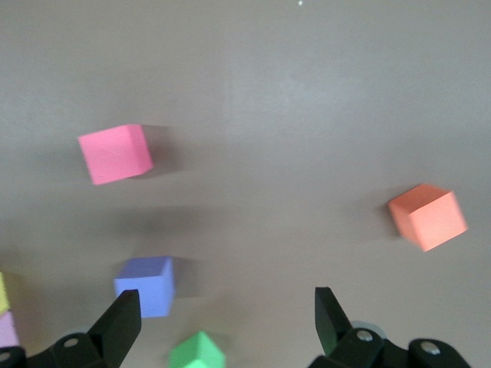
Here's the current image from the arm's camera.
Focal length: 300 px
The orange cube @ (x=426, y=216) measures 9.2 cm across.
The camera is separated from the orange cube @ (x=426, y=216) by 38.7 cm.
